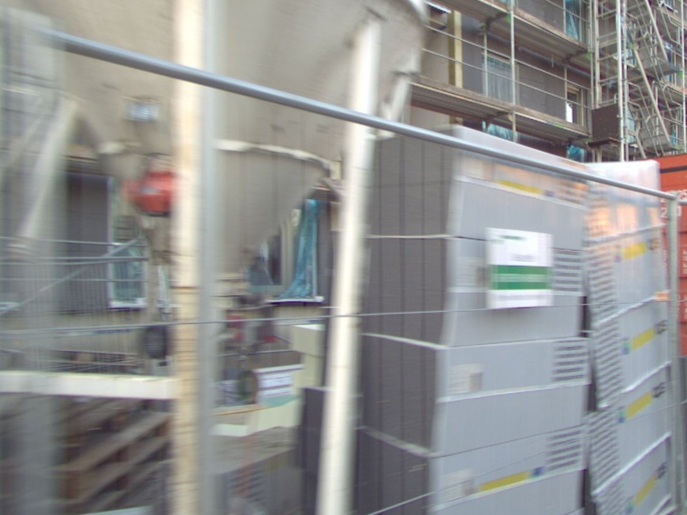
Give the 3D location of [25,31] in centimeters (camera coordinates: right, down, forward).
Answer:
(-62, -43, 127)

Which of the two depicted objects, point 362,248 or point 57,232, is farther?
point 362,248

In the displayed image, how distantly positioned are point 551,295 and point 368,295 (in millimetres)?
795

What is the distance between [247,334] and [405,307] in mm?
1264

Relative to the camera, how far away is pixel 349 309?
2.63 metres

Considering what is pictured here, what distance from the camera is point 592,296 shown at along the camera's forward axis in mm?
2949

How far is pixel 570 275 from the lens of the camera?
9.25 ft

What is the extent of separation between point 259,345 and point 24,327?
5606mm

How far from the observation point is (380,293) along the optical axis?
2619 mm

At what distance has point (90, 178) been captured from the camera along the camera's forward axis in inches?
49.1

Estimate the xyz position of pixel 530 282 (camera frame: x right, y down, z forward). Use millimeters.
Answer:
(783, 103, 2506)

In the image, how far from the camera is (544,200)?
8.74ft

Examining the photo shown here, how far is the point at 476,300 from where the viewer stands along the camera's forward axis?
2364mm

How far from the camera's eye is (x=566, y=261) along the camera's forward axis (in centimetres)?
278

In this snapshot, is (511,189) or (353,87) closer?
(353,87)

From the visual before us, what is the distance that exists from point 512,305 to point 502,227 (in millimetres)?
316

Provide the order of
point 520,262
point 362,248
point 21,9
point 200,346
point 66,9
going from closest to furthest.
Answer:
point 21,9 < point 66,9 < point 520,262 < point 362,248 < point 200,346

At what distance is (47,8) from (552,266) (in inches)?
82.4

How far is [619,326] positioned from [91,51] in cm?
274

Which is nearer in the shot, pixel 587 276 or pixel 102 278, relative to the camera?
pixel 102 278

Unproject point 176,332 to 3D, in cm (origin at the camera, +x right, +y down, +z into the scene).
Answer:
(-79, 35, 297)

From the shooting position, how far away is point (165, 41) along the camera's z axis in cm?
130

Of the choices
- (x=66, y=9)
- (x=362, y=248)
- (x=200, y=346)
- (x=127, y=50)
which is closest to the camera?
(x=66, y=9)
